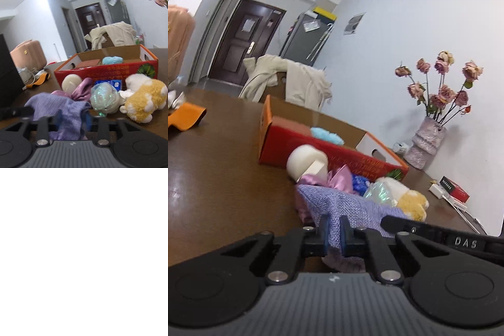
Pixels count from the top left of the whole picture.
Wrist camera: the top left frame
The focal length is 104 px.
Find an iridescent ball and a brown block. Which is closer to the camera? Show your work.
Iridescent ball: pixel (102, 97), depth ~ 18.8 cm
Brown block: pixel (89, 63), depth ~ 42.6 cm
Depths: 18.8 < 42.6
Answer: iridescent ball
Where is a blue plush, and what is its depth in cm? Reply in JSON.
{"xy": [112, 60], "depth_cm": 38.1}
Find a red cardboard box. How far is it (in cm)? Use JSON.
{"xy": [108, 70], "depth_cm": 27.2}
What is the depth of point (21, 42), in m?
3.08
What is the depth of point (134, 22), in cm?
171.8
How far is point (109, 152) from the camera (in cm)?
4.6
